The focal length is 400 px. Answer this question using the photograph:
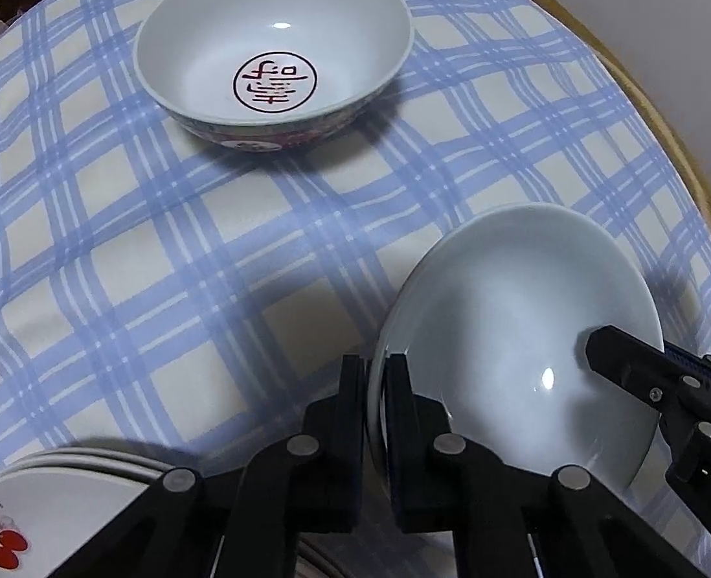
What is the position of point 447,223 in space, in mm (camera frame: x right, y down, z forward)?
(39, -28, 166)

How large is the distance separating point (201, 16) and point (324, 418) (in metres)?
0.176

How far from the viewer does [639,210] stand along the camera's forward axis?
195 mm

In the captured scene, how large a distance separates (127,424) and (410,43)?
0.179 meters

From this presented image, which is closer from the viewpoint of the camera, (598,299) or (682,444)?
(682,444)

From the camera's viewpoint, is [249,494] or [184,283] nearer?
[249,494]

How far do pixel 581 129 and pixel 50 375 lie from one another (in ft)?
0.994

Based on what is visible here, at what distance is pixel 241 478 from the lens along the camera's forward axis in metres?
0.070

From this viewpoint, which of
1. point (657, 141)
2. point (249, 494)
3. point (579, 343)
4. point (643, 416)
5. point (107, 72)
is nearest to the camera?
point (249, 494)

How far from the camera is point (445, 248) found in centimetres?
11.3

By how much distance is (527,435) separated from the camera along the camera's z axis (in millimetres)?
143

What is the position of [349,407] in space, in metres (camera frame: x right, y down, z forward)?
(-0.001, 0.029, 0.093)

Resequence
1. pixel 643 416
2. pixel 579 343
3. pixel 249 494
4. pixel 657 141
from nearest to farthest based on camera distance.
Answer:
pixel 249 494
pixel 643 416
pixel 579 343
pixel 657 141

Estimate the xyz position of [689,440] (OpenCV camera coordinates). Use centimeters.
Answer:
(8.5, 4.1, 7.0)

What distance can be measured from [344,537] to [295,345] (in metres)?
0.078

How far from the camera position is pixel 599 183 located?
7.51 inches

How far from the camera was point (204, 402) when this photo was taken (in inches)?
5.36

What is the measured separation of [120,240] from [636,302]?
19.5 cm

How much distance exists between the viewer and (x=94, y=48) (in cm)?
16.7

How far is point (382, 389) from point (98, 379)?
11.0 centimetres

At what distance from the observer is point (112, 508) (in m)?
0.103

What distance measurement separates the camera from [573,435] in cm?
13.5

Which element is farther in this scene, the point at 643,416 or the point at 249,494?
the point at 643,416
